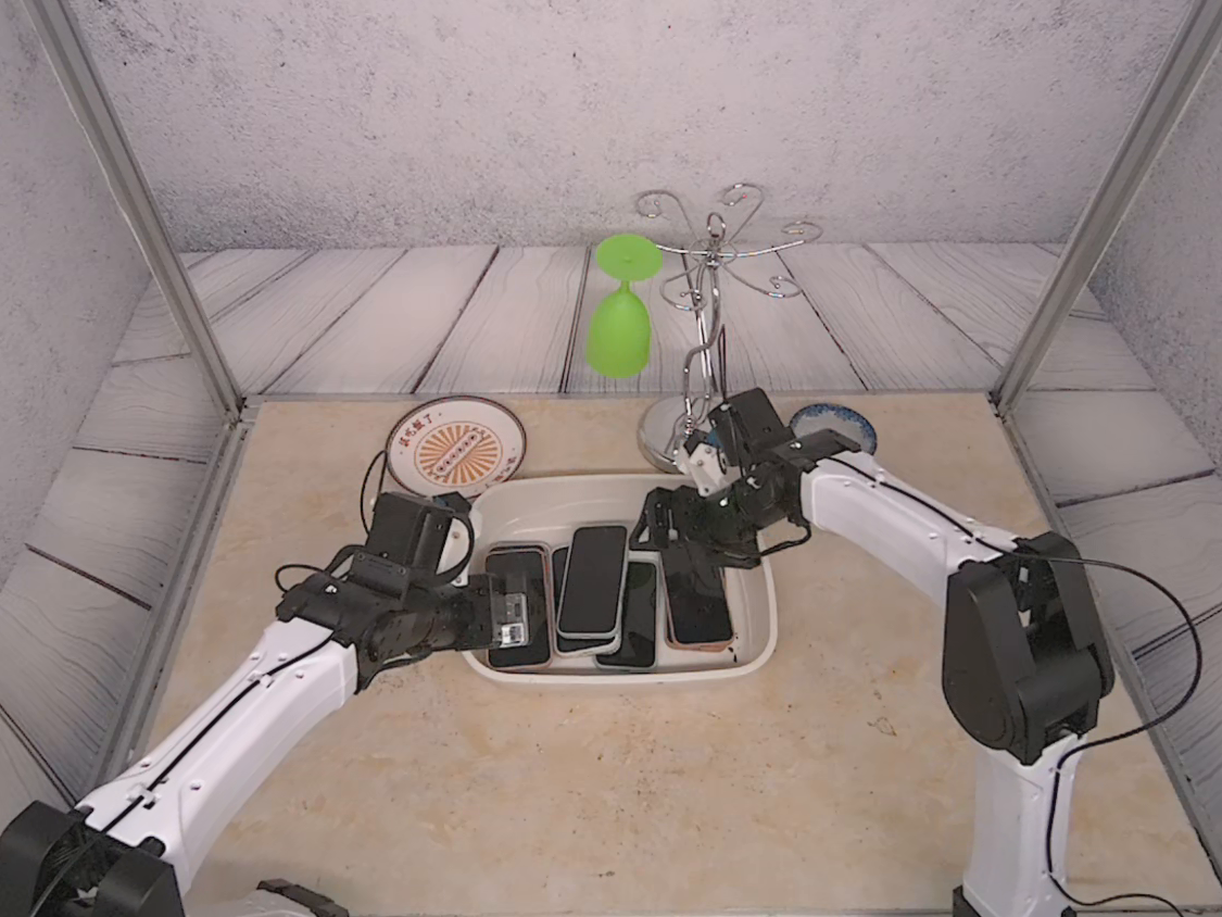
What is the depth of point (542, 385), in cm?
126.1
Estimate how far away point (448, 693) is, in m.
0.940
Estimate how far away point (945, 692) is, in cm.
57.5
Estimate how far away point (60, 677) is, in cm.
86.5
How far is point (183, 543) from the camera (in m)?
1.133
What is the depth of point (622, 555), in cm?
97.2
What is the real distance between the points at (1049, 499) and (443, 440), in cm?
87.0
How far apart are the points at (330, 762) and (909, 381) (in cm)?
97.4
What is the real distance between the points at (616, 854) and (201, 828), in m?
0.487
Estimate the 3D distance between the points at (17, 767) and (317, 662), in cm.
48.7
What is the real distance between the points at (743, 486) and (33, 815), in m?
0.611
